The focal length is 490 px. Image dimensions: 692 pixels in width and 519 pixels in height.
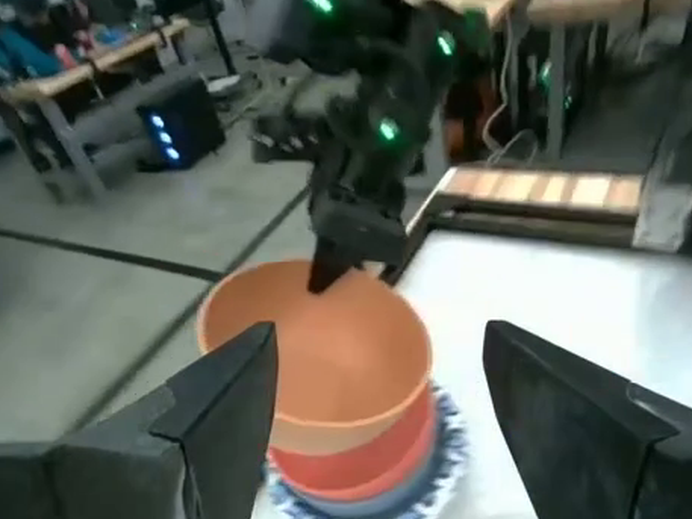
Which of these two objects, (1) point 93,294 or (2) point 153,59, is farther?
(2) point 153,59

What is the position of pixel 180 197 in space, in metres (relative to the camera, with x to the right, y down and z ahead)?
(-0.987, -0.370, 2.902)

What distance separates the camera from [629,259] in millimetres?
653

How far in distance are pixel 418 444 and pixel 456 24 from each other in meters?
0.305

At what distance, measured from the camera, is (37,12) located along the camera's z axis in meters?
2.670

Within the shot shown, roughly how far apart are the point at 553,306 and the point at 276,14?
1.650 feet

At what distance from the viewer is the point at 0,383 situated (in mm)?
1855

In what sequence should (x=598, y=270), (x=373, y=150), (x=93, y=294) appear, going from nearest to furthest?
(x=373, y=150) → (x=598, y=270) → (x=93, y=294)

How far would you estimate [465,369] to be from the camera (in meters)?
0.569

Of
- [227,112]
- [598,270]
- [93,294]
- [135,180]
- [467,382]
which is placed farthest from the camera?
[227,112]

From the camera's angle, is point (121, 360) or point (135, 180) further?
point (135, 180)

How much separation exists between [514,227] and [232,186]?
235.5 centimetres

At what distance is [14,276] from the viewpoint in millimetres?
2504

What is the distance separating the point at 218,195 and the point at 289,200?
1.603 ft

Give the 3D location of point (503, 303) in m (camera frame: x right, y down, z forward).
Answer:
(0.205, 0.057, 0.643)

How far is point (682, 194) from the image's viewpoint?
60.3 cm

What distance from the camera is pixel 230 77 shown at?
4.155 metres

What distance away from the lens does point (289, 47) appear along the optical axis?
0.872 ft

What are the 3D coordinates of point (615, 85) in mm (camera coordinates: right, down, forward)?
(1460, -944, 2672)

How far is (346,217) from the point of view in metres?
0.289

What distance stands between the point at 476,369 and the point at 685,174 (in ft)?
1.082

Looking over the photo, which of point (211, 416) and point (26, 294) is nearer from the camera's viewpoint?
point (211, 416)

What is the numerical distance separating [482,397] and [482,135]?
2185 millimetres
